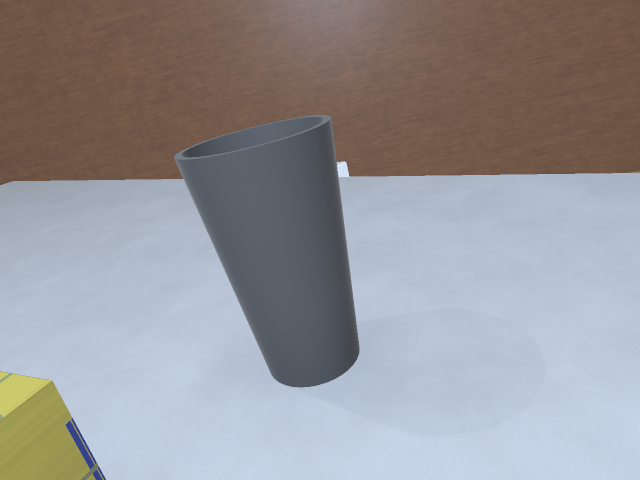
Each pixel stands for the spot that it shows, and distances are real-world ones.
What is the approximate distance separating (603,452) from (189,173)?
0.17 metres

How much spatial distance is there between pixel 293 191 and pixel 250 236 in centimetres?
2.4

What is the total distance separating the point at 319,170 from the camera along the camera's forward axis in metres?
0.17

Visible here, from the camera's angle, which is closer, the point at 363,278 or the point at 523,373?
the point at 523,373

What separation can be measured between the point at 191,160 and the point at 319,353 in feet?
0.32

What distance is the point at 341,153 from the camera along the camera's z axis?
2923 millimetres

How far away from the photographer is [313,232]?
0.18m

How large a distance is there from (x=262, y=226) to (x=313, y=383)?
0.265 feet

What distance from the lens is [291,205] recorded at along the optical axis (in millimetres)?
171

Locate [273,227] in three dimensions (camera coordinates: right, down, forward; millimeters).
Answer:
(-17, -5, 173)

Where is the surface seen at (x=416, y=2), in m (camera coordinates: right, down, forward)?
(0.539, -1.326, 2.564)

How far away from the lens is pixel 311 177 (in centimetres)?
17.3

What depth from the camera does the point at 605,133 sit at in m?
2.75

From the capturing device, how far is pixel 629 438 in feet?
0.49

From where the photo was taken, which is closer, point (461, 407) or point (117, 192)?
point (461, 407)

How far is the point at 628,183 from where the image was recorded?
339mm

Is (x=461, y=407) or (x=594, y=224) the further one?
(x=594, y=224)
